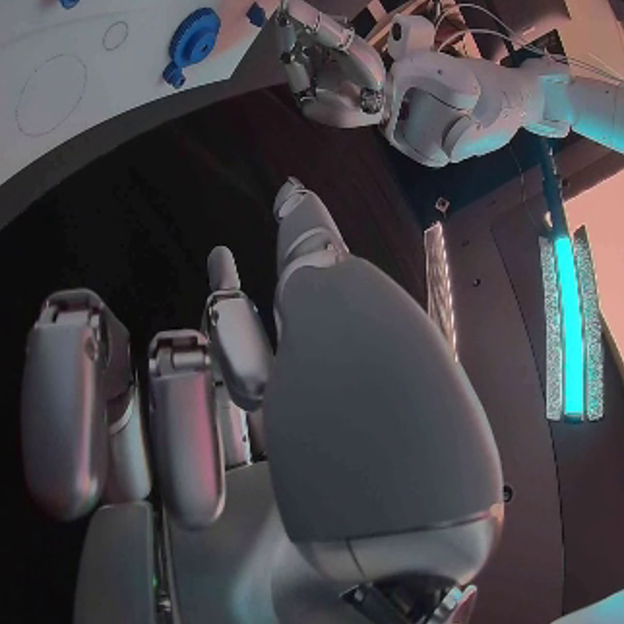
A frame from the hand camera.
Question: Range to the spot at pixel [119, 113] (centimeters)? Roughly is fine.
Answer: about 21 cm

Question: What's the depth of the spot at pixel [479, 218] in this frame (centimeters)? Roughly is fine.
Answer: about 212 cm

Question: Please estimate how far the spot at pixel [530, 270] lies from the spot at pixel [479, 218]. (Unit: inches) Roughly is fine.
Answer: about 29 in

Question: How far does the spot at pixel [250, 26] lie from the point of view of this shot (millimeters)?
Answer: about 275 mm

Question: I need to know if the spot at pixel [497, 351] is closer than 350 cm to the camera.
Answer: yes

